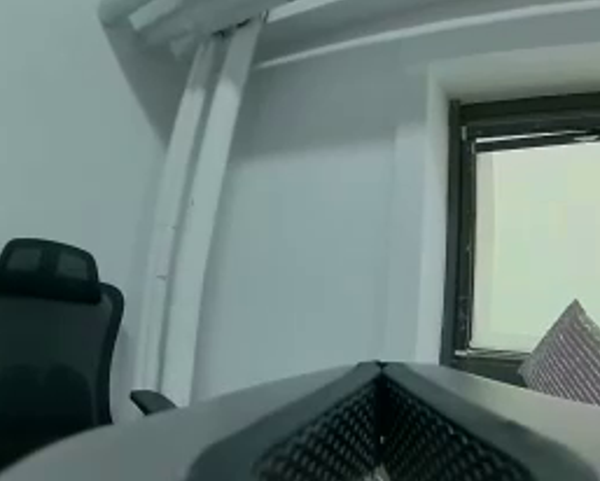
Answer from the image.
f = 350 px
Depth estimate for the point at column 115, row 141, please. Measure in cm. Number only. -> 135
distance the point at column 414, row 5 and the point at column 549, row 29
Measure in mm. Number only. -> 455
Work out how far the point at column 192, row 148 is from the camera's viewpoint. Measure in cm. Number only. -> 120
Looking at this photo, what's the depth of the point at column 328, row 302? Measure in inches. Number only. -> 40
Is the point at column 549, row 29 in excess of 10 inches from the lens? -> Yes
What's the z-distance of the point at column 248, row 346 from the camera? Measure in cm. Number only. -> 119
